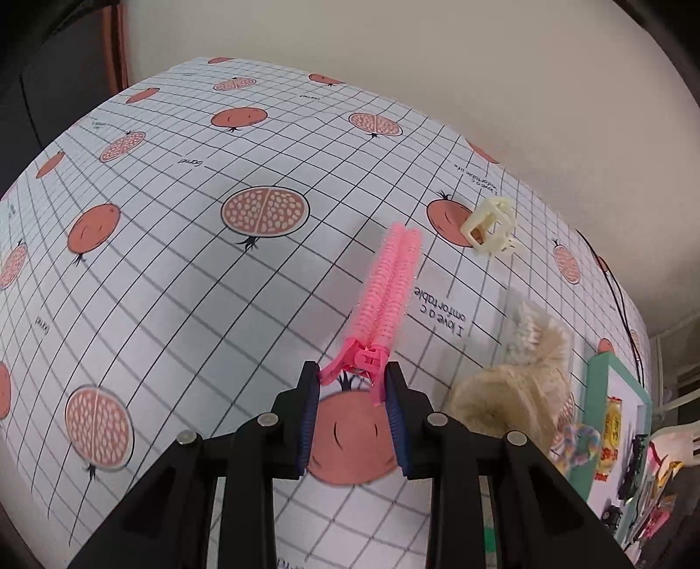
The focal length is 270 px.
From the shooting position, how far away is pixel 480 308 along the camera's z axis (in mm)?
209

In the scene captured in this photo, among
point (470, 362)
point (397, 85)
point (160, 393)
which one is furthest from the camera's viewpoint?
point (397, 85)

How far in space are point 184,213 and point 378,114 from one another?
0.301 meters

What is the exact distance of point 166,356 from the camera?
0.141 metres

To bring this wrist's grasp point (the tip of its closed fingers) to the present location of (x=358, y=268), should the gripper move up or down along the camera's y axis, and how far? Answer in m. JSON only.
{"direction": "up", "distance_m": 0.059}

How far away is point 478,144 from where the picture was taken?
1.208ft

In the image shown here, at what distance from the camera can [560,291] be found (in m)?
0.250

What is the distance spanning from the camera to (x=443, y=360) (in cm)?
18.2

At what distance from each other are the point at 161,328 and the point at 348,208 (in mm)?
175

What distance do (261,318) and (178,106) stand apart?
0.376 metres

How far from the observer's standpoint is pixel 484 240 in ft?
0.791

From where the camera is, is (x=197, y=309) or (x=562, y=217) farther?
(x=562, y=217)

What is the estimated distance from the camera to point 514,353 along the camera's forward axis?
18.0 cm

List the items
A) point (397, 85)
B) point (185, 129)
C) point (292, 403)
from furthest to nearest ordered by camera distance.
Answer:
point (397, 85), point (185, 129), point (292, 403)

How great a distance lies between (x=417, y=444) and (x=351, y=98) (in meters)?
0.448

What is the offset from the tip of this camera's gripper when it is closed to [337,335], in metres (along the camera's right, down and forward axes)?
(-0.007, -0.013, 0.043)

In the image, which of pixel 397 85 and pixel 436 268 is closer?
pixel 436 268

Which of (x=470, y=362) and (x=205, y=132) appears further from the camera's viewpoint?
(x=205, y=132)

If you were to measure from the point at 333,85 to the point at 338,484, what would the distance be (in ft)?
1.707

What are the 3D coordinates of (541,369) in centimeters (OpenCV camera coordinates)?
(13.4, 4.8, 14.7)

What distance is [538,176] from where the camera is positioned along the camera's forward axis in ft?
1.137

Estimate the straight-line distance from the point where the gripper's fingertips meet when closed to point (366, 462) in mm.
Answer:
66

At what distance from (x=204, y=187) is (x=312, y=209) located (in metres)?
0.105

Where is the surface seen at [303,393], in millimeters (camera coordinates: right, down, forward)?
(-17, 34, 94)

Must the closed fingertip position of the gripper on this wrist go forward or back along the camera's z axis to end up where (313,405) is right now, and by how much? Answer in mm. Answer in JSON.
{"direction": "back", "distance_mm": 34}

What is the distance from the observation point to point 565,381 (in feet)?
0.464

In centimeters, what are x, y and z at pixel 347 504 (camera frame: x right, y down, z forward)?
(-0.1, 12.3, 12.8)
